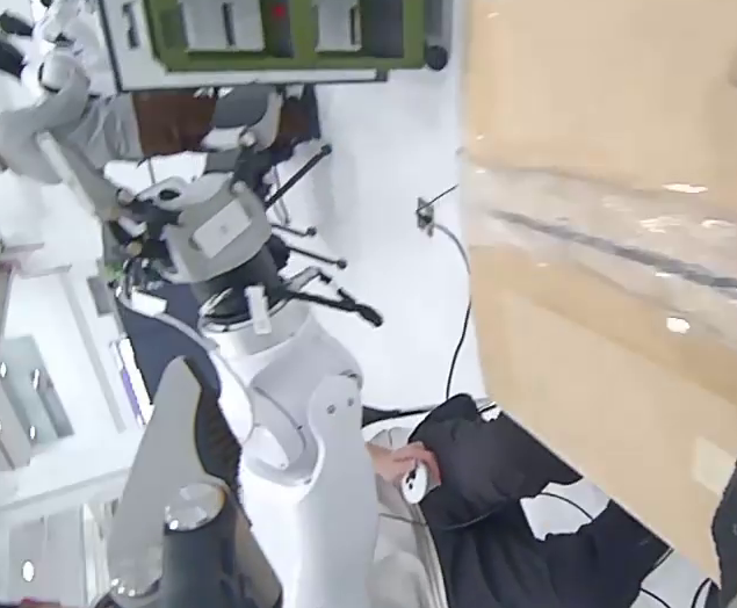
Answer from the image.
Input: How do the spot at pixel x=226, y=69 and the spot at pixel x=550, y=52 compare, which is closer to the camera?
Output: the spot at pixel x=550, y=52
Input: Could you estimate how far the spot at pixel x=568, y=360 is from the camera?
Output: about 9.2 inches
Input: Where along the depth axis is the spot at pixel x=130, y=65, counting from the camera?
Output: about 71.6 inches
Input: What's the additional depth of the spot at pixel x=329, y=111 compared with the spot at pixel x=712, y=21?
Output: about 102.3 inches
Input: Report the depth value at the spot at pixel x=446, y=588.
Output: about 37.7 inches
Input: How far off is the spot at pixel x=130, y=65 from the spot at pixel x=329, y=111?
Output: about 41.7 inches
Input: Next, the distance between the spot at pixel x=550, y=52 and the spot at pixel x=568, y=360.
Output: about 4.9 inches
Input: Say how far the spot at pixel x=446, y=588 is from the spot at pixel x=712, y=21.
Output: about 39.9 inches
